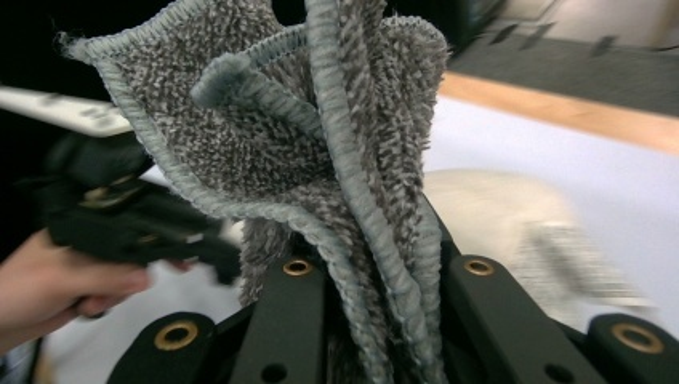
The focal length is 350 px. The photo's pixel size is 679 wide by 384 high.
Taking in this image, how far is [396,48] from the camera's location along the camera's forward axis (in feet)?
0.276

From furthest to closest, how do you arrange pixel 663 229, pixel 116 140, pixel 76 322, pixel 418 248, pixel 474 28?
pixel 474 28
pixel 76 322
pixel 663 229
pixel 116 140
pixel 418 248

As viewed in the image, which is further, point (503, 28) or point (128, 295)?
point (503, 28)

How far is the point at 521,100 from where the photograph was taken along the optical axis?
1.319 feet

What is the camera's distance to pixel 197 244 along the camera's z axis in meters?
0.204

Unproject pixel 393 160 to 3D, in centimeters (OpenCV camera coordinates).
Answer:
(1.2, -0.7, 8.0)

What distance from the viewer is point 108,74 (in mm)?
87

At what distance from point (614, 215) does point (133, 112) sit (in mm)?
329

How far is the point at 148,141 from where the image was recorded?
0.087 m

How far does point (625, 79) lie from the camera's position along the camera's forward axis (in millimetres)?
1147

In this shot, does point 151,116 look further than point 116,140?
No

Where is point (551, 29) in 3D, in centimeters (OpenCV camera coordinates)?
(87.8, -67.0, 142.5)

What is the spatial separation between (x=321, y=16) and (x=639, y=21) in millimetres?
1757

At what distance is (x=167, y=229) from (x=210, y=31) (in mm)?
151

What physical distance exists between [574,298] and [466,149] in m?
0.168

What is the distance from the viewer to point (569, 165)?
311 millimetres

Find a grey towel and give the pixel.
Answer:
[321, 144]

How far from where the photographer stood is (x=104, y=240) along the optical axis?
7.88 inches
